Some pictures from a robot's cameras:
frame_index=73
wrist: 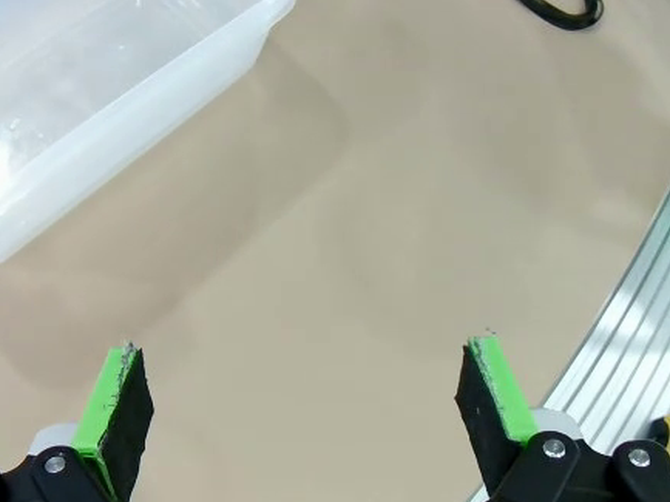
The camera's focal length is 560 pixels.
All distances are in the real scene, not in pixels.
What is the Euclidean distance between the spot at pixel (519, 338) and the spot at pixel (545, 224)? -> I'd say 4.5 inches.
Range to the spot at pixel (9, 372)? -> 13.6 inches, roughly.
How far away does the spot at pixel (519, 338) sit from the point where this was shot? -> About 18.0 inches.
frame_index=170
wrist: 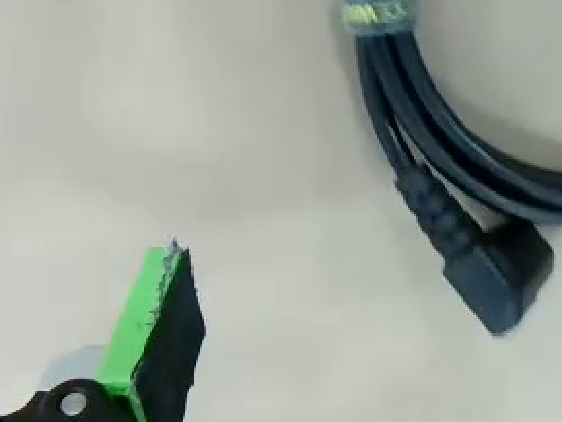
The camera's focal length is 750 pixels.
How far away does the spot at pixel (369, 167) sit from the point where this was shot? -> The camera is 8.7 inches from the spot at pixel (369, 167).
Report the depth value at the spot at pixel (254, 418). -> Around 10.6 inches.
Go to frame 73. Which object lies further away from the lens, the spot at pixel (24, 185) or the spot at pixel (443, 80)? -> The spot at pixel (443, 80) is further.
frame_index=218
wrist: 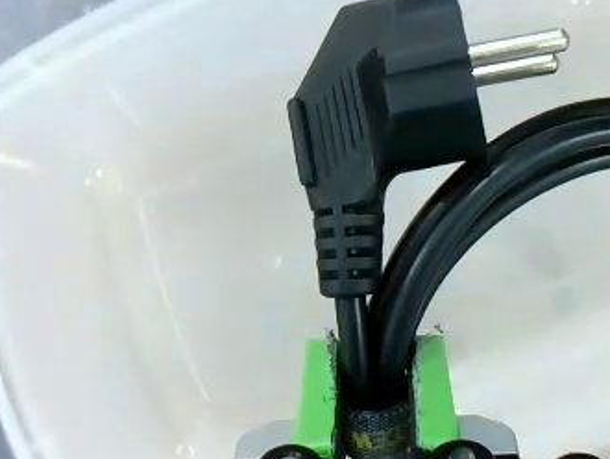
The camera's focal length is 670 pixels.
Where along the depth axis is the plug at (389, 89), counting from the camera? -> Its depth is about 4.9 inches.
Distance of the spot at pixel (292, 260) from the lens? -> About 13.3 inches.
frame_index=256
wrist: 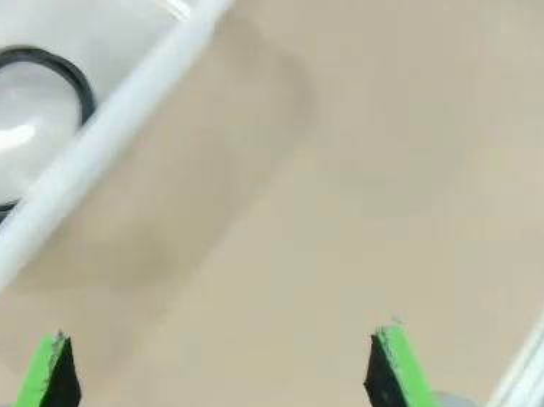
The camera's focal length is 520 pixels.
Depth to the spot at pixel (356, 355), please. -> That's 15.4 inches.
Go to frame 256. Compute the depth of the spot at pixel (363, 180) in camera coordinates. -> It's roughly 16.6 inches from the lens.
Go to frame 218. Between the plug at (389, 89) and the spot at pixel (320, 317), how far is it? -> About 8.7 inches, straight-line.
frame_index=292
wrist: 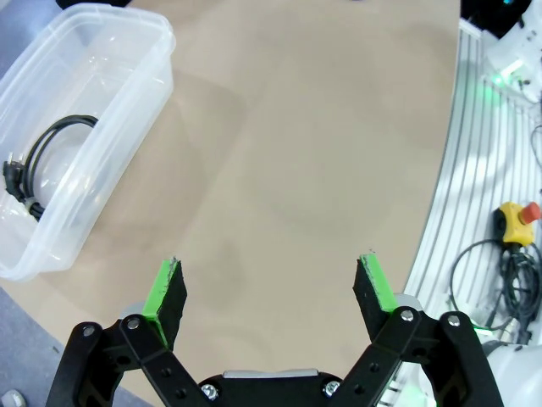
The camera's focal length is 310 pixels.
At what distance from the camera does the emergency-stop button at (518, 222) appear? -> Estimated at 18.4 inches.
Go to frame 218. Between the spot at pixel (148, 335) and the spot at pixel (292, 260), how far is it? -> My estimate is 3.4 inches.
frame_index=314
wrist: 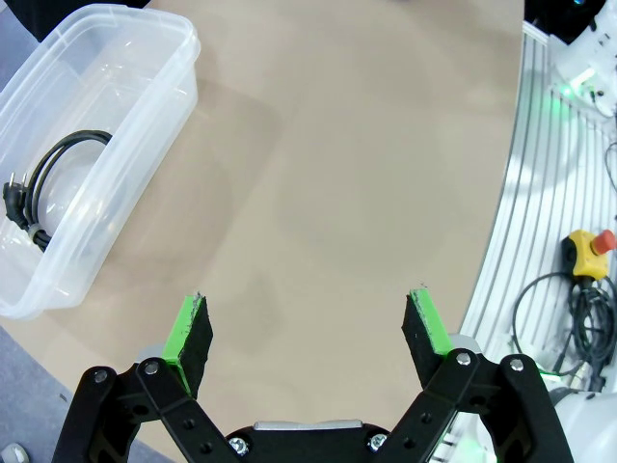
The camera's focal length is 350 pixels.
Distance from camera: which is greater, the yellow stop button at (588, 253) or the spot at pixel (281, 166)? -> The yellow stop button at (588, 253) is the more distant one.
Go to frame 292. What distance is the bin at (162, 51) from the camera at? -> Its depth is about 11.1 inches.
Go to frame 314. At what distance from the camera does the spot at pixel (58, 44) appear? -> 11.7 inches, roughly.
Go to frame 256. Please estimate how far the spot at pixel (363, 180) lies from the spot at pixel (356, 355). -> It comes to 5.5 inches.
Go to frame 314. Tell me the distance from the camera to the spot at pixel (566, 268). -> Roughly 20.2 inches from the viewpoint.
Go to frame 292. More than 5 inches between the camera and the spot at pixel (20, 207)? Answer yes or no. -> yes
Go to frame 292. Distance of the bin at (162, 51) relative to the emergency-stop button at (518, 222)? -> About 26.1 inches apart.
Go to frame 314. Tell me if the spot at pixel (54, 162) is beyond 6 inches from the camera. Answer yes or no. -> yes
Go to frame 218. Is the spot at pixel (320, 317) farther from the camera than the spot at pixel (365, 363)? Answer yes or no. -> yes
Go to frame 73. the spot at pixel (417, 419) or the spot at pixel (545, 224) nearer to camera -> The spot at pixel (417, 419).
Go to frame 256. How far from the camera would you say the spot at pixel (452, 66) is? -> Looks like 17.9 inches.
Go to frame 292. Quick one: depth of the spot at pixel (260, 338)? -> Approximately 12.6 inches.
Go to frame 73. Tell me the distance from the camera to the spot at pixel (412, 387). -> Depth: 16.6 inches.
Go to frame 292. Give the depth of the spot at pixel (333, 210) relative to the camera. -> Somewhere near 14.3 inches.
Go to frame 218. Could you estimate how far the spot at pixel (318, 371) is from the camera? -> Its depth is about 5.6 inches.
